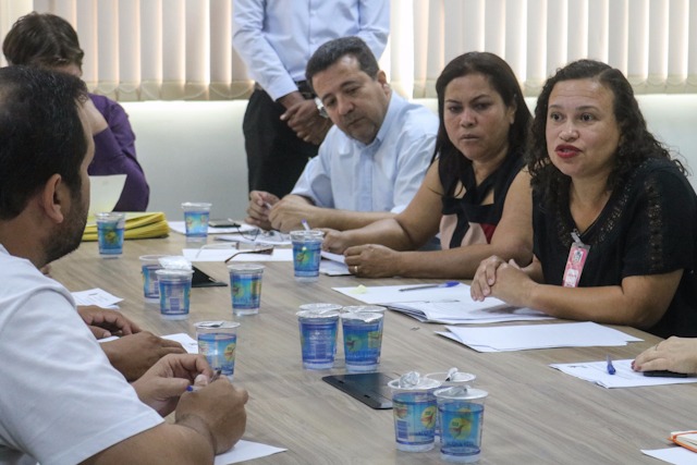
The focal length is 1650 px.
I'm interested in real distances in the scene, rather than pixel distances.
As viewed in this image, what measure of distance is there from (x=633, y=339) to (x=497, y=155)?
1714 millimetres

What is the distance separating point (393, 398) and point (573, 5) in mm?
7141

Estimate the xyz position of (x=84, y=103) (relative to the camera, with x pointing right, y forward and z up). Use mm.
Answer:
(-366, 2284, 178)

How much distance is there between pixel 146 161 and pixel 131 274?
3.94 metres

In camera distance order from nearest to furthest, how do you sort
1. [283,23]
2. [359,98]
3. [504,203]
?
1. [504,203]
2. [359,98]
3. [283,23]

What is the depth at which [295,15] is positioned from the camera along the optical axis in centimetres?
768

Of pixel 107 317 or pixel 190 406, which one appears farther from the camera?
pixel 107 317

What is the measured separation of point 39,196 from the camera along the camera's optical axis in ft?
6.92

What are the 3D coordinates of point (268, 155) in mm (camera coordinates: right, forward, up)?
(-377, 7775, 365)

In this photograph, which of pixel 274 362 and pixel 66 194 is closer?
pixel 66 194

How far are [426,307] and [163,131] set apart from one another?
16.2 ft

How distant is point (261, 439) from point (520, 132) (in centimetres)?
279

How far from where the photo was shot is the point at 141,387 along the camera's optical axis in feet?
7.79

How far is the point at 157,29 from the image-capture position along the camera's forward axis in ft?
27.0

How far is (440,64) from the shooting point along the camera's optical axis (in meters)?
8.74

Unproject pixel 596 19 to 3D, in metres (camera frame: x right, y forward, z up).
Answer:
(1.38, 9.20, 1.19)

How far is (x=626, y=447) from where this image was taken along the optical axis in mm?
2262

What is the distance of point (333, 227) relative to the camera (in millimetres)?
5890

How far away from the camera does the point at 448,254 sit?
14.9 feet

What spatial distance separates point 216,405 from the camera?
225cm

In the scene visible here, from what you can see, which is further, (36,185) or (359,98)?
(359,98)

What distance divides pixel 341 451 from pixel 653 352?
84cm

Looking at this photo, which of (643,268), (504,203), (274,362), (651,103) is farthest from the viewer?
(651,103)
